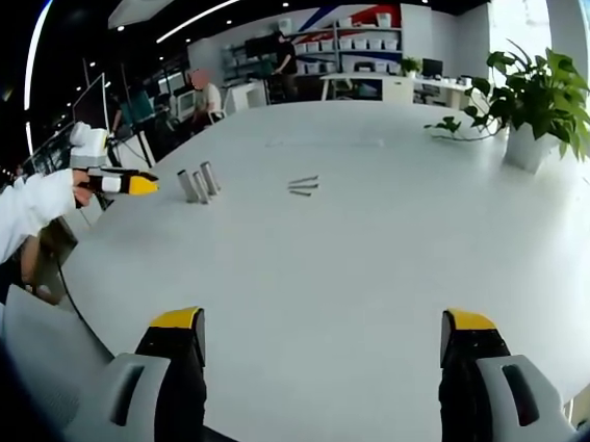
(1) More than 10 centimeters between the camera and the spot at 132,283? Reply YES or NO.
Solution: YES.
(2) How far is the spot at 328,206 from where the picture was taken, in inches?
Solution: Its depth is about 12.7 inches.
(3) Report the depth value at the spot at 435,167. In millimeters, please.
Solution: 371 millimeters or so.
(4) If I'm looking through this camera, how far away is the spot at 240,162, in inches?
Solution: Approximately 19.7 inches.
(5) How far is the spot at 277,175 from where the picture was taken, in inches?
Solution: It's 16.6 inches away.
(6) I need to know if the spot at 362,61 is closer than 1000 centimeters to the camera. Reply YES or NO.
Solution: YES.
